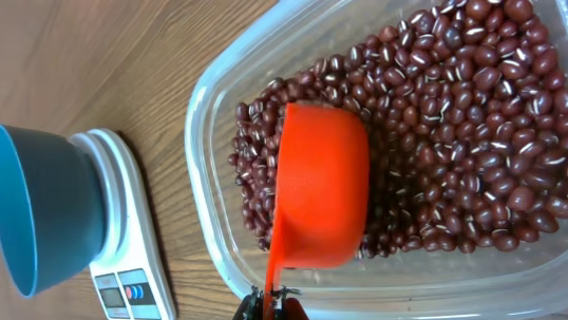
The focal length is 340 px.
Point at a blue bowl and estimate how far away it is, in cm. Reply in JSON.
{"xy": [42, 177], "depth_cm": 28.0}
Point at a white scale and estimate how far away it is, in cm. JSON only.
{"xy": [127, 268], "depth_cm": 35.7}
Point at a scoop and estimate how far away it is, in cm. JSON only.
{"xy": [323, 153], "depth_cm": 11.4}
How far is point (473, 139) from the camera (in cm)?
12.3
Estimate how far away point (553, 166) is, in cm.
10.3
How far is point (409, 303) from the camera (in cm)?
10.8
